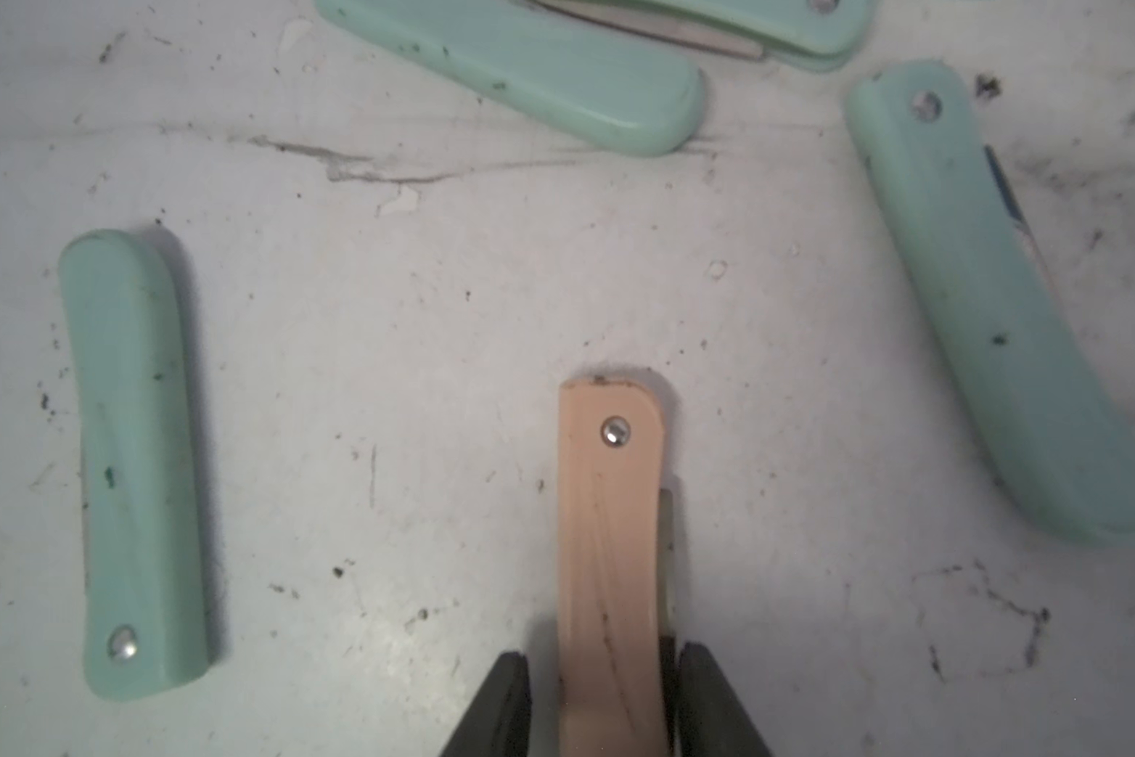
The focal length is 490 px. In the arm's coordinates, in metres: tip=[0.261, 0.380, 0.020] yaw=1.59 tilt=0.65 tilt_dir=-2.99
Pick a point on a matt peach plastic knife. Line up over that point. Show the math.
Matt peach plastic knife: pixel (610, 560)
Spot straight below the gripper: (599, 678)
Error right in the picture ≈ 0.002 m
Error up in the picture ≈ 0.021 m
Picture right, in the arm's axes = (cos(yaw), sin(yaw)) = (cos(1.59), sin(1.59)) = (-0.019, 1.000)
Picture up, in the arm's axes = (-sin(yaw), cos(yaw)) = (-1.000, -0.019)
Move = error right × picture right + error up × picture up = 0.002 × (-0.019, 1.000) + 0.021 × (-1.000, -0.019) = (-0.021, 0.002) m
New position = tip + move = (0.261, 0.380) + (-0.021, 0.002) = (0.240, 0.382) m
Distance to move = √((-0.021)² + 0.002²) = 0.021 m
Already lined up (within 0.02 m)? 0.021 ≥ 0.02, so no
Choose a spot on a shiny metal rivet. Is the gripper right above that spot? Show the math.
Shiny metal rivet: pixel (617, 432)
Spot straight below the gripper: (599, 678)
Error right in the picture ≈ 0.004 m
Error up in the picture ≈ 0.044 m
Picture right, in the arm's axes = (cos(yaw), sin(yaw)) = (cos(1.59), sin(1.59)) = (-0.019, 1.000)
Picture up, in the arm's axes = (-sin(yaw), cos(yaw)) = (-1.000, -0.019)
Move = error right × picture right + error up × picture up = 0.004 × (-0.019, 1.000) + 0.044 × (-1.000, -0.019) = (-0.044, 0.003) m
New position = tip + move = (0.261, 0.380) + (-0.044, 0.003) = (0.217, 0.383) m
Distance to move = √((-0.044)² + 0.003²) = 0.044 m
Lined up (within 0.02 m)? 0.044 ≥ 0.02, so no
